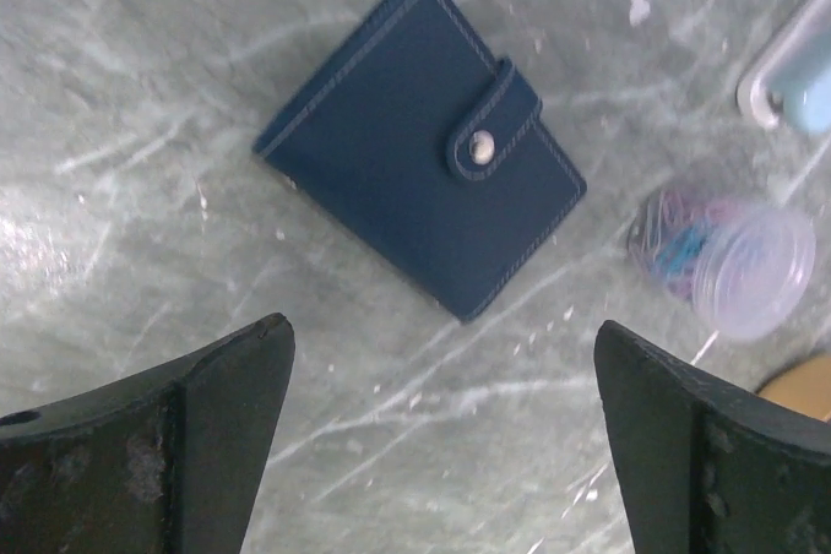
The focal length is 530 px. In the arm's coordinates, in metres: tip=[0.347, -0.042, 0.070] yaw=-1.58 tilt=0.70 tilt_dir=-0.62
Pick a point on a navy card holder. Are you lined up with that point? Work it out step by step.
Navy card holder: at (408, 137)
Spot straight below the gripper: (375, 258)
Error right in the picture ≈ 0.008 m
Error up in the picture ≈ 0.047 m
Picture right, in the arm's axes = (cos(yaw), sin(yaw)) = (cos(-1.58), sin(-1.58)) = (-0.009, -1.000)
Picture up, in the arm's axes = (-sin(yaw), cos(yaw)) = (1.000, -0.009)
Move = error right · picture right + error up · picture up = 0.008 · (-0.009, -1.000) + 0.047 · (1.000, -0.009) = (0.047, -0.008) m
Target = tip + move = (0.347, -0.042) + (0.047, -0.008) = (0.394, -0.050) m
Length of the move = √(0.047² + (-0.008)²) = 0.048 m
Lined up (within 0.02 m)? 0.048 ≥ 0.02, so no
